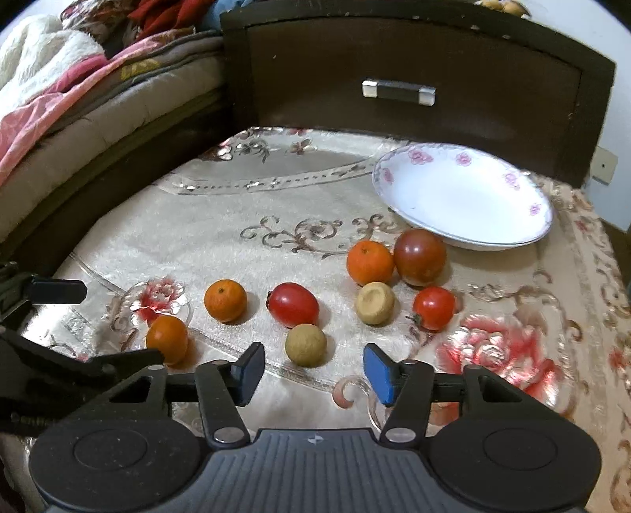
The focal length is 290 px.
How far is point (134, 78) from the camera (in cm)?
26.3
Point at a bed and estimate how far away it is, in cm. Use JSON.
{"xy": [99, 103], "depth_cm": 23.4}
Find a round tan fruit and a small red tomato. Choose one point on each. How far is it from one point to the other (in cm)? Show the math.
Round tan fruit: at (306, 344), depth ~ 17.4 cm
Small red tomato: at (434, 308), depth ~ 17.7 cm
Offset across the image ~ 8.5 cm
Depth offset = 17.7 - 17.4 = 0.3 cm
Distance = sqrt(offset across the image**2 + depth offset**2) = sqrt(8.5**2 + 0.3**2) = 8.5 cm
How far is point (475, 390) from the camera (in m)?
0.070
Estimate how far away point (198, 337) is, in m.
0.201
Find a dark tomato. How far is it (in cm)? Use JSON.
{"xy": [420, 257], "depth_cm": 19.4}
